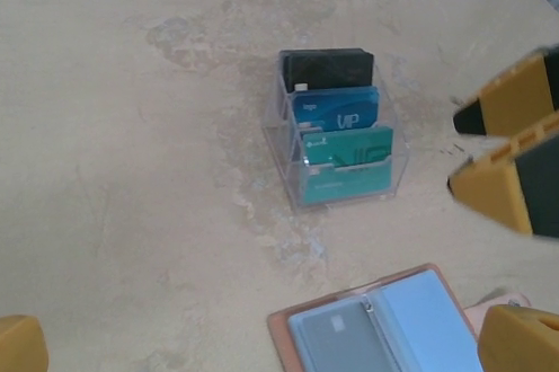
If we want the gripper farther from the wallet located at <388, 357>, do we nudge it right or left?
Left.

Hey, if someone wanted to slide the grey card located at <354, 363> so it lines up with the gripper, would they push it right or left in the photo?
Left.

Does a forward move of 8 inches leave the gripper's fingertips short of the grey card located at <354, 363>?
No.

